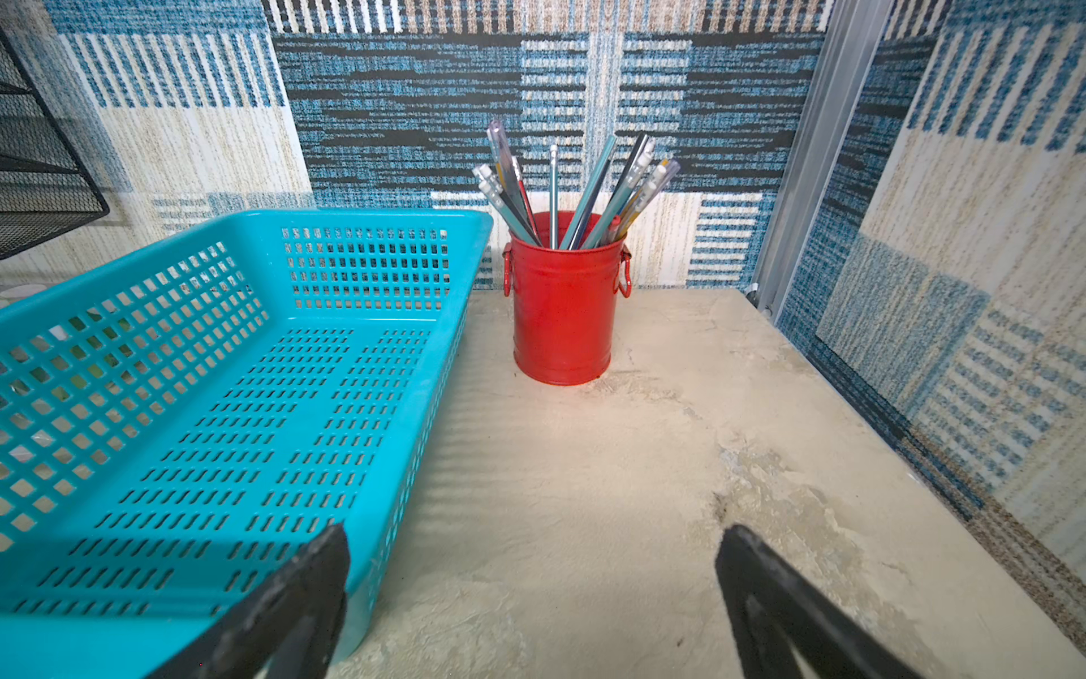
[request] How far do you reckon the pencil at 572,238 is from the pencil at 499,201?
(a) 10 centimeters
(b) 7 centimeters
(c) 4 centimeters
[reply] b
